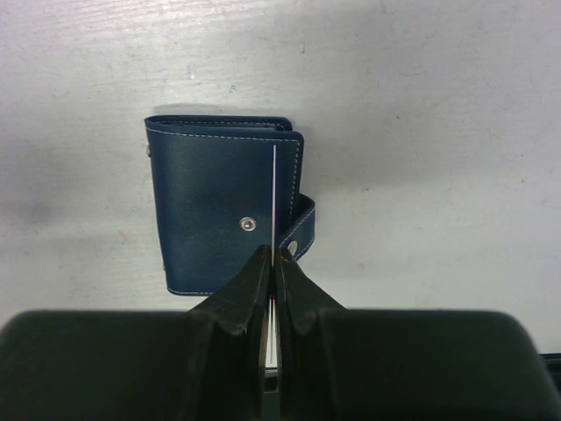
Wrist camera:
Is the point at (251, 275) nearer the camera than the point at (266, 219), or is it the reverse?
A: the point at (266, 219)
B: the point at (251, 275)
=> B: the point at (251, 275)
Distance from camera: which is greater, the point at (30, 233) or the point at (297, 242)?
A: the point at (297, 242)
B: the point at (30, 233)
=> B: the point at (30, 233)
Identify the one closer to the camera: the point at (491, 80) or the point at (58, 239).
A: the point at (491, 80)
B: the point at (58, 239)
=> A: the point at (491, 80)
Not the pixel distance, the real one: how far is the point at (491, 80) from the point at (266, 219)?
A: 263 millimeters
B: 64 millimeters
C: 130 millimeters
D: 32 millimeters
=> C: 130 millimeters
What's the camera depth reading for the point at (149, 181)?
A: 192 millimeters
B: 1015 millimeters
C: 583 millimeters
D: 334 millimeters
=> A: 192 millimeters
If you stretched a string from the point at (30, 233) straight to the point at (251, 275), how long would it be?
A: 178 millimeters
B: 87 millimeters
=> A: 178 millimeters
